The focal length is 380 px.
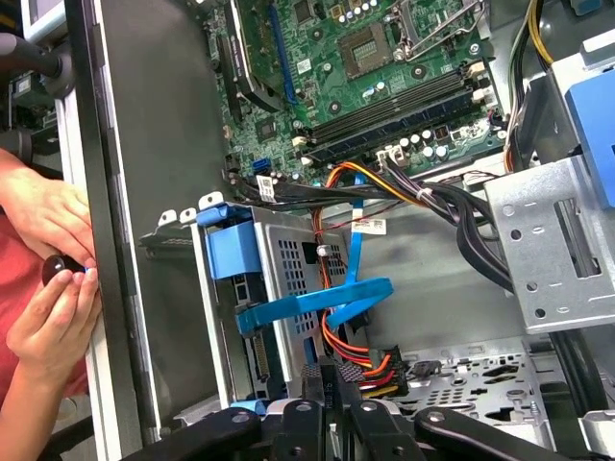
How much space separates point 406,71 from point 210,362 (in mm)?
282

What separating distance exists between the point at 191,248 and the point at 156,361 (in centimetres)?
9.1

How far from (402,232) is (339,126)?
107 millimetres

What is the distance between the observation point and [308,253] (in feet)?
0.878

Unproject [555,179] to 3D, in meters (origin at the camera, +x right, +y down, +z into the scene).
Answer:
(0.093, -0.021, 0.141)

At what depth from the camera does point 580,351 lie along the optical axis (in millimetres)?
149

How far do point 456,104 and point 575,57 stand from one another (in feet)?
0.461

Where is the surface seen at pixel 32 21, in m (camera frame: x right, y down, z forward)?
(-0.396, -0.311, 0.546)

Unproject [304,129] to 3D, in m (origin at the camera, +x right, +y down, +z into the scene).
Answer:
(-0.002, -0.095, 0.338)

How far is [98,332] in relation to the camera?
491mm

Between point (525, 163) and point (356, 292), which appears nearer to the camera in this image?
point (356, 292)

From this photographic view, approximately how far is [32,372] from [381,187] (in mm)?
501

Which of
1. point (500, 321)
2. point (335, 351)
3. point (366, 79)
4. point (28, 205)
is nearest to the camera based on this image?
point (335, 351)

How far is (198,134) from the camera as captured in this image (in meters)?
0.351

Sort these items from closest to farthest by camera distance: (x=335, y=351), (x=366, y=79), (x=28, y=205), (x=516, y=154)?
(x=516, y=154) < (x=335, y=351) < (x=366, y=79) < (x=28, y=205)

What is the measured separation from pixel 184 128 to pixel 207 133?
0.114ft

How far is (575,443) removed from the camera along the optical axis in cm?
12.9

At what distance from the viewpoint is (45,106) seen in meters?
1.917

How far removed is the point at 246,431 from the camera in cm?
9.8

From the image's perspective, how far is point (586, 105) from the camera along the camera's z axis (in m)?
0.131

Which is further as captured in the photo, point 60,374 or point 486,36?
point 60,374

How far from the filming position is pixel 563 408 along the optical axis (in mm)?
132
